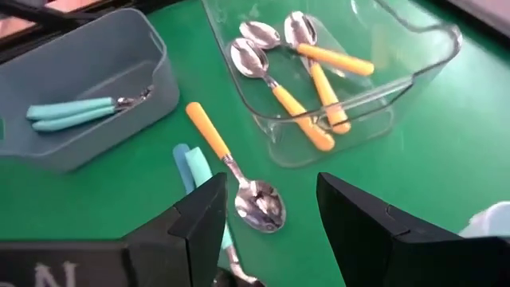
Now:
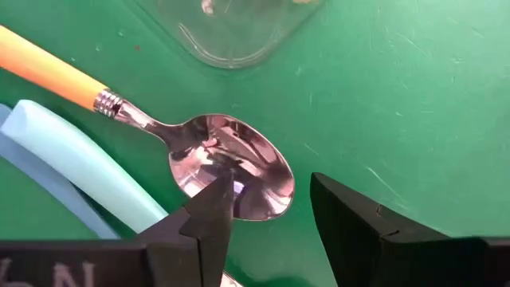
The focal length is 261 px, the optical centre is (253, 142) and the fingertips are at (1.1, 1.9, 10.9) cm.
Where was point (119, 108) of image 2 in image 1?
[230, 163]
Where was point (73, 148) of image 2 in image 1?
[204, 172]
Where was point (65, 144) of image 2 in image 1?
[203, 168]
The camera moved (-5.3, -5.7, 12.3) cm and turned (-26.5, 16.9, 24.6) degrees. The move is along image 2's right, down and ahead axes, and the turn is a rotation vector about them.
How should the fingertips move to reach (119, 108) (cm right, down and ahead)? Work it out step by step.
In image 1: (230, 163)
Lens distortion: small
Corrected for the turn = (230, 163) rotated by (26.5, -16.9, -24.6) degrees = (129, 65)
Parallax in y = 65 - 108 = -43 px
Pixels from centre = 65 - 142 = -77 px
Depth = (focal length · move down - pixels from centre · move ahead) / parallax = (261 · (-5.7) - (-77) · 12.3) / (-43) = (-1487.7 - (-947.1)) / (-43) = -540.6 / (-43) = 12.6 cm
Right of the camera = (x - centre x) · depth / focal length = (119 - 253) · 12.6 / 261 = -6.5 cm
Down from the camera = (y - centre y) · depth / focal length = (108 - 142) · 12.6 / 261 = -1.6 cm
From the fingertips = (right, down, depth) - fingertips = (-6.5, -1.6, 12.6) - (1.1, 1.9, 10.9) = (-7.6, -3.5, 1.7) cm
Between the fingers? no
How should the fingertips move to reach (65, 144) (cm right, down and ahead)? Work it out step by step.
In image 1: (203, 168)
Lens distortion: small
Corrected for the turn = (203, 168) rotated by (26.5, -16.9, -24.6) degrees = (103, 83)
Parallax in y = 83 - 144 = -61 px
Pixels from centre = 83 - 142 = -59 px
Depth = (focal length · move down - pixels from centre · move ahead) / parallax = (261 · (-5.7) - (-59) · 12.3) / (-61) = (-1487.7 - (-725.7)) / (-61) = -762 / (-61) = 12.5 cm
Right of the camera = (x - centre x) · depth / focal length = (65 - 253) · 12.5 / 261 = -9.0 cm
Down from the camera = (y - centre y) · depth / focal length = (144 - 142) · 12.5 / 261 = 0.1 cm
From the fingertips = (right, down, depth) - fingertips = (-9.0, 0.1, 12.5) - (1.1, 1.9, 10.9) = (-10.1, -1.8, 1.6) cm
Between the fingers? no
